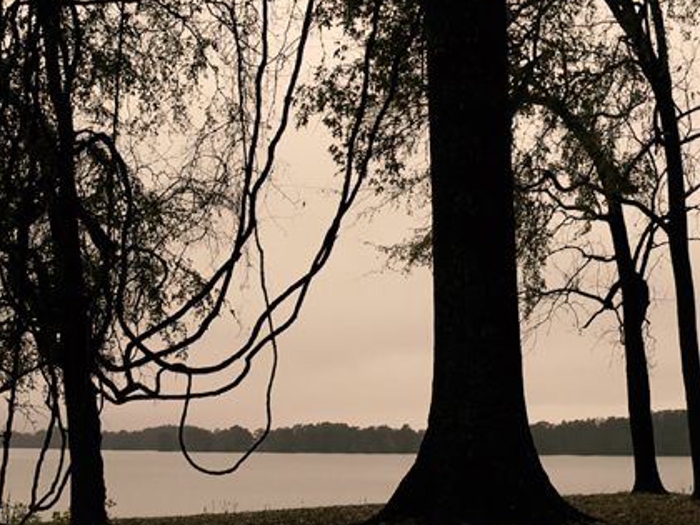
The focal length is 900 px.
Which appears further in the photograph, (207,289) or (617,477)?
(617,477)

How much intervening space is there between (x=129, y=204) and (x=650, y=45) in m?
14.0

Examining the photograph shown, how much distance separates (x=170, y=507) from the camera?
124 feet

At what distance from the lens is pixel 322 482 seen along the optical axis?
78745 mm

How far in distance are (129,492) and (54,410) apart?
192 feet

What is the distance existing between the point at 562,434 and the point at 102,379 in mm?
75234

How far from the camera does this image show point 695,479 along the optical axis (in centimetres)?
1444

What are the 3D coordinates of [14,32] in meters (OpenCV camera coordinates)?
(-1.32, -0.91, 3.66)

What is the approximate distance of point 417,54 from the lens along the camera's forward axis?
1242cm

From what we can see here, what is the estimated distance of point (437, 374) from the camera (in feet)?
29.4

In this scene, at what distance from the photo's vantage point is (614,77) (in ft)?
52.1

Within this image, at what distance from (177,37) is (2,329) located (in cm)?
429

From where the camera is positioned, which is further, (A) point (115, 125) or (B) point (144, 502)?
(B) point (144, 502)

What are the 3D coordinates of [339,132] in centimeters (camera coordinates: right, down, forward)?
(-17, -211, 1461)

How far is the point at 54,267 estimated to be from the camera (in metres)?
11.6

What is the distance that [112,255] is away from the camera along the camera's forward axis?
12.7ft

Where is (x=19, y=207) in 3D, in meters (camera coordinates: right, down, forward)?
(-1.50, -0.25, 4.19)

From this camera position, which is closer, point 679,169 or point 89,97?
point 89,97

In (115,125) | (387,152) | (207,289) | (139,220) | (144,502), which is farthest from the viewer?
(144,502)

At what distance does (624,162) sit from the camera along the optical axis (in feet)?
52.9

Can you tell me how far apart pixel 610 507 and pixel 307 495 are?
144ft

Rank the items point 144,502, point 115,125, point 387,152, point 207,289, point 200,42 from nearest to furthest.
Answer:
point 207,289
point 115,125
point 200,42
point 387,152
point 144,502

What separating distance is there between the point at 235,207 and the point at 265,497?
48.3 meters
